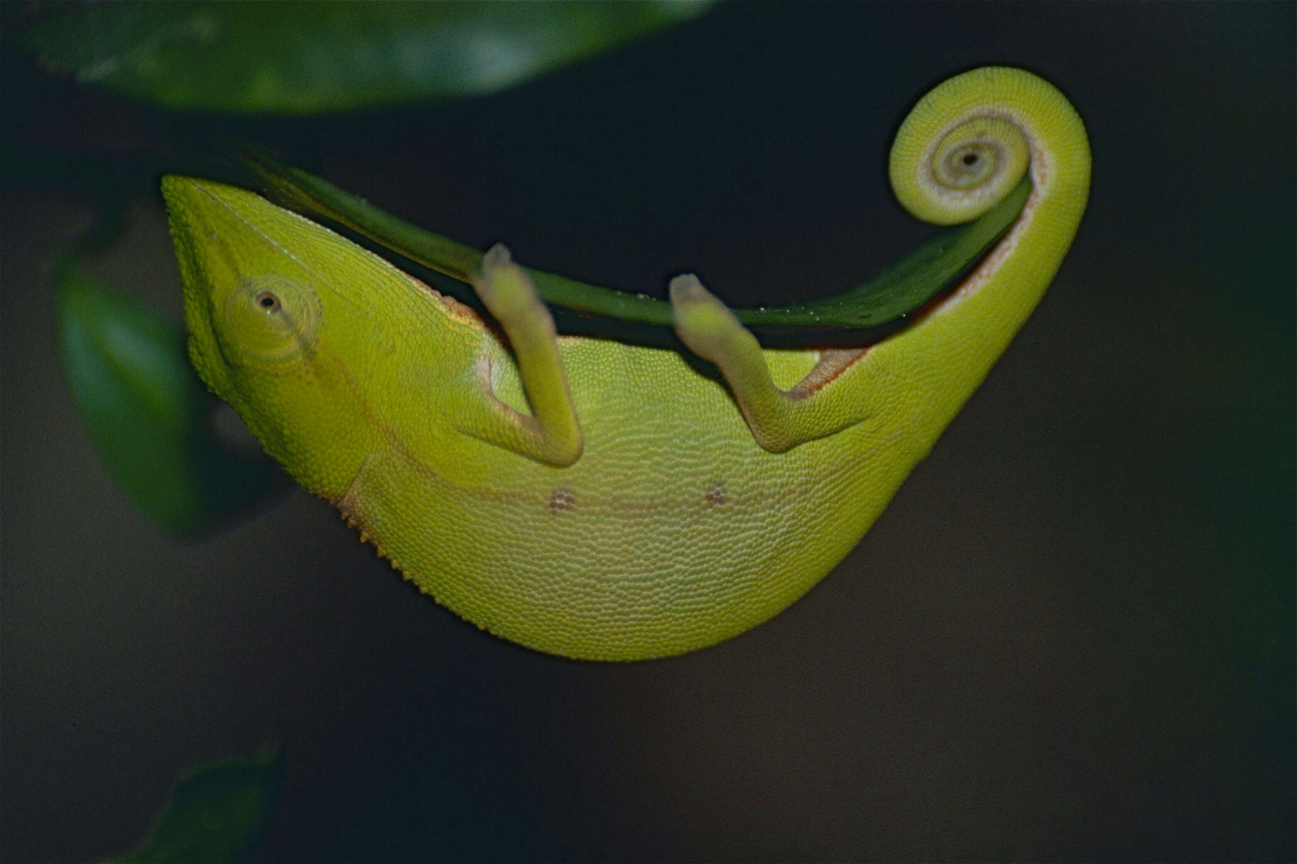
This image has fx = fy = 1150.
How far away does the blurred green leaf at x=149, y=408 sit from the point where this was shot in mm?
81 mm
